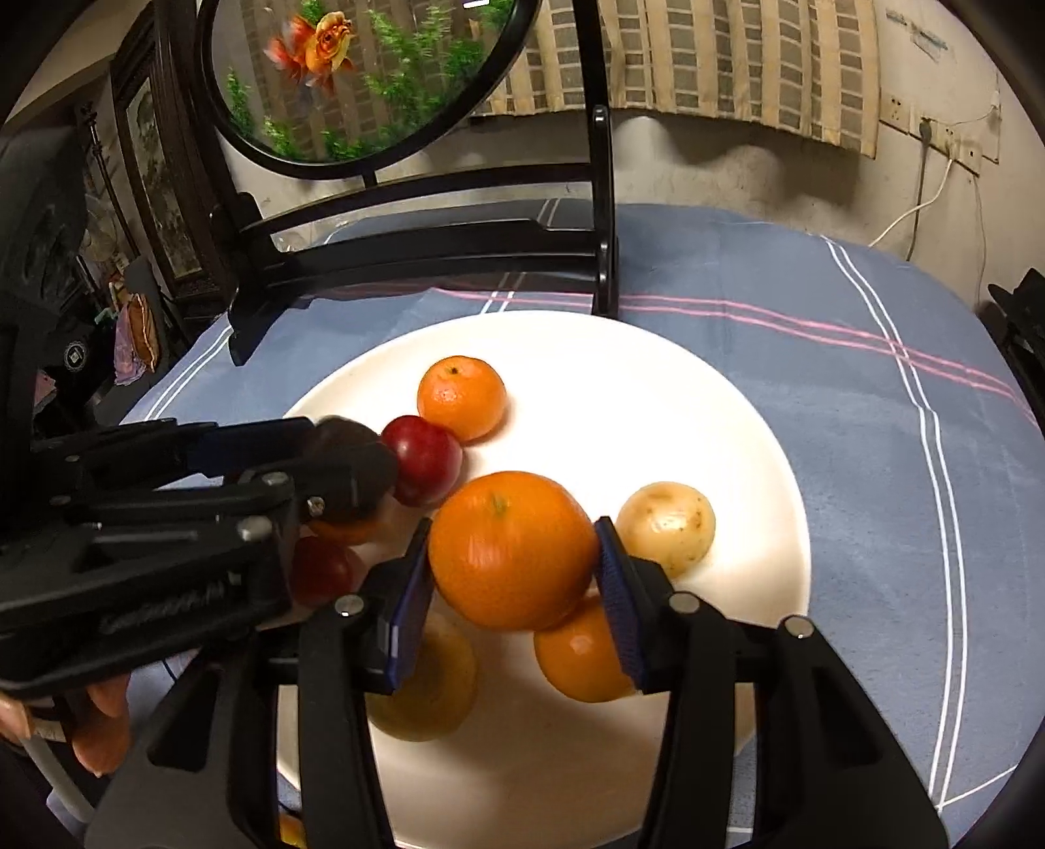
### Camera-relative depth: does the pale speckled fruit at (665,523) move closer or farther to get to the white plate at (614,411)?
A. farther
B. closer
A

### width of the big orange at (513,549) less than 4 inches?
A. Yes
B. No
A

### On screen, must the white plate at (614,411) move down or up to reach the big orange at (513,549)?
A. down
B. up
A

### Judging by depth from the camera, is the white plate at (614,411) closer or farther than the big orange at (513,549)?
A. farther
B. closer
A

